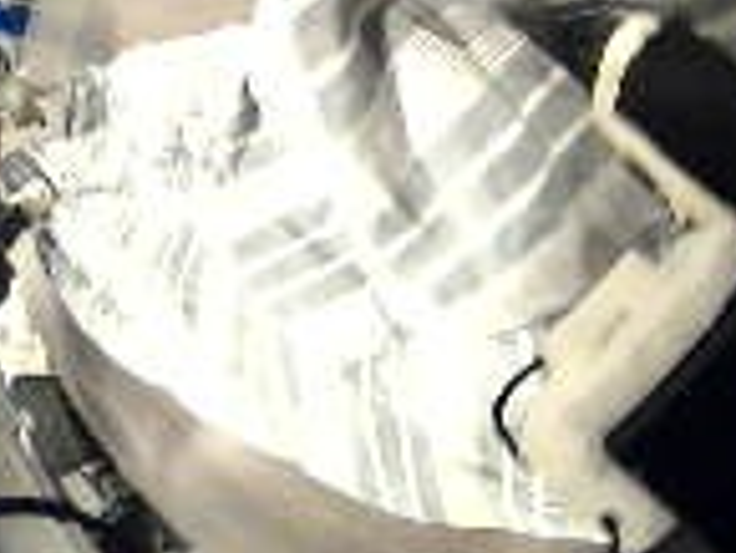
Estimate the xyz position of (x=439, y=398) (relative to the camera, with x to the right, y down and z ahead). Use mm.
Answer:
(26, 50, 158)

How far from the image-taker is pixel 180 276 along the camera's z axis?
9.62 inches

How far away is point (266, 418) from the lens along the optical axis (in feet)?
0.75

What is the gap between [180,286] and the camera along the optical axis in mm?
246

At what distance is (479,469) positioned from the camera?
0.16m

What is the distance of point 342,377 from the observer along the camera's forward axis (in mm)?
184

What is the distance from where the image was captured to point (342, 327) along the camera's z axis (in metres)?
0.17

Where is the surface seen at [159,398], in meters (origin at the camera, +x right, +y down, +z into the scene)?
(-0.187, 0.118, 0.345)

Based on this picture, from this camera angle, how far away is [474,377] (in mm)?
148

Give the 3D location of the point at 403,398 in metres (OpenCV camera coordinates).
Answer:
(0.013, 0.052, 0.167)

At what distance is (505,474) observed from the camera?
15.1 cm

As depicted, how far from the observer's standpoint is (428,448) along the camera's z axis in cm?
16.7
